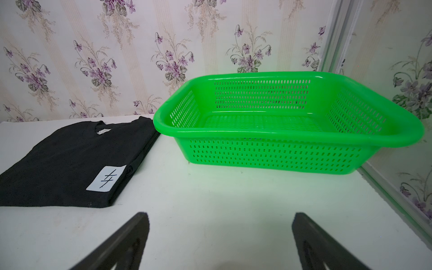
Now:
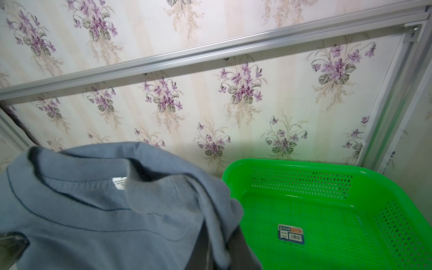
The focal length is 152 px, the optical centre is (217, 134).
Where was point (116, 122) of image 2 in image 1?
[46, 29]
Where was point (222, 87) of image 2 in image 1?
out of view
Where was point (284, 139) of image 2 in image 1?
[249, 56]
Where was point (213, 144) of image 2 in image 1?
[174, 65]
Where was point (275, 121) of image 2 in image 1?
[240, 31]
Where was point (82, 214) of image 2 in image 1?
out of view
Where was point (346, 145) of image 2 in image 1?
[305, 63]
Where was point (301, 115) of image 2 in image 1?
[265, 24]
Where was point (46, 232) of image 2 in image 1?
out of view
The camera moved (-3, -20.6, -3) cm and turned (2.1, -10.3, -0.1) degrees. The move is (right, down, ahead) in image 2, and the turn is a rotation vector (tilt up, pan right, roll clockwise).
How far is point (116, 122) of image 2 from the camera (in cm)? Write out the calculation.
Same point in image 1: (46, 29)
Lens distortion: small, but non-square pixels can throw off triangulation
Estimated depth ≈ 52.1 cm
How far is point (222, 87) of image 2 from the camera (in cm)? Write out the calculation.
Same point in image 1: out of view, so can't triangulate
Estimated depth ≈ 40.6 cm
